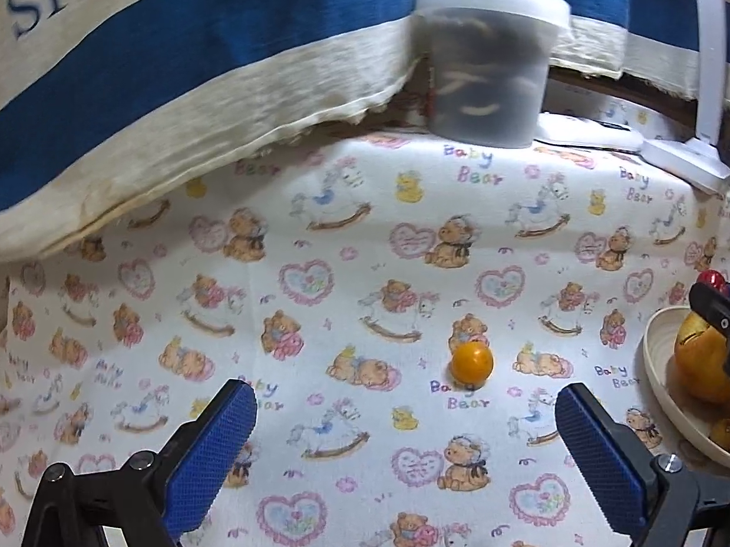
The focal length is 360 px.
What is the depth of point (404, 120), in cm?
26.3
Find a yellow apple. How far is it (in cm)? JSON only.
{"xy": [697, 350], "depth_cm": 18.9}
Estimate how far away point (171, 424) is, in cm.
18.4
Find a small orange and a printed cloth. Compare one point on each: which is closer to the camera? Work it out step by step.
Small orange: at (471, 363), depth ≈ 22.8 cm
Printed cloth: at (390, 506), depth ≈ 16.0 cm
Comparison: 16.0 < 22.8
Closer to the camera: printed cloth
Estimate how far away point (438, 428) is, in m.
0.20
